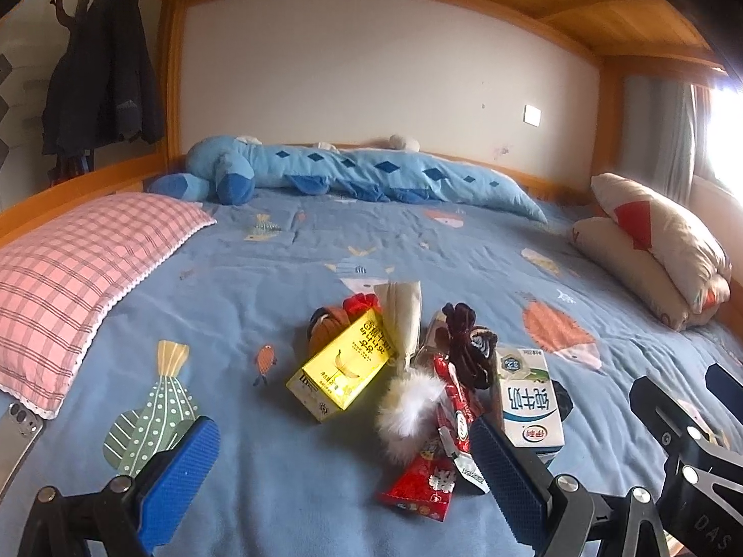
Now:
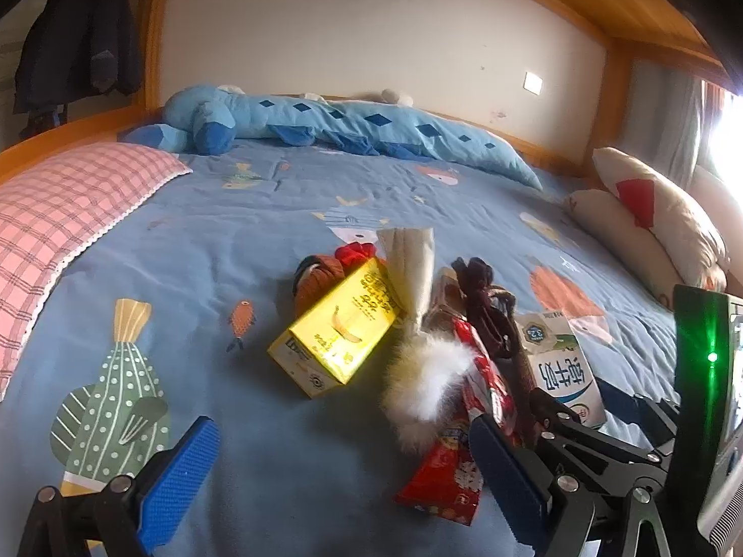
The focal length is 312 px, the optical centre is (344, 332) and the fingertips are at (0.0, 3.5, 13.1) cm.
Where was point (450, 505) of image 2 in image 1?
[426, 504]
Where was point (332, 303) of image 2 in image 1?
[336, 347]
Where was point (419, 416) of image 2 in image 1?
[400, 434]
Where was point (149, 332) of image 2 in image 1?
[188, 369]
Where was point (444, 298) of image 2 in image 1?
[434, 339]
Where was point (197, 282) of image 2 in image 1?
[226, 328]
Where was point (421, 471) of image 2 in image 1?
[403, 477]
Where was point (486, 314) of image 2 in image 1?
[466, 351]
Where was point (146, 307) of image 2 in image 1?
[185, 348]
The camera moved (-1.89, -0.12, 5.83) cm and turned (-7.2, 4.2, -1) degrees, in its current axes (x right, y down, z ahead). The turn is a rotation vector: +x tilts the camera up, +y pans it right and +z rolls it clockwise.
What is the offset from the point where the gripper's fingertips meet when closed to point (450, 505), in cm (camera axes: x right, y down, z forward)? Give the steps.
Same point in image 1: (426, 504)
Lens distortion: too large to triangulate
Depth by eye ≈ 14.8 cm
Right of the camera ≈ 6.0 cm
Down from the camera ≈ 9.8 cm
From the fingertips = (right, down, depth) − fingertips = (6.0, 9.8, 14.8) − (0.0, 3.5, 13.1) = (6.0, 6.3, 1.7) cm
Between the fingers? no
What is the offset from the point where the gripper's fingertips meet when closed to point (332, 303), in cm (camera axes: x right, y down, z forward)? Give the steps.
Same point in image 1: (336, 347)
Lens distortion: small
Without the rotation = (336, 347) rotated by (7.2, -4.2, 1) degrees = (313, 307)
Shift in x = 313 − 332 = -19 px
Pixels from centre = 313 − 344 = -31 px
Depth = (focal length × move right − pixels from centre × move ahead) ÷ shift = (312 × (-1.89) − (-31) × 5.83) ÷ (-19) = (-589.68 − (-180.73)) ÷ (-19) = -408.95 ÷ (-19) = 21.5 cm
Right of the camera = (x − centre x) × depth ÷ focal length = (332 − 344) × 21.5 ÷ 312 = -0.8 cm
Down from the camera = (y − centre y) × depth ÷ focal length = (303 − 332) × 21.5 ÷ 312 = -2.0 cm
From the fingertips = (right, down, depth) − fingertips = (-0.8, -2.0, 21.5) − (0.0, 3.5, 13.1) = (-0.8, -5.5, 8.4) cm
Between the fingers? no
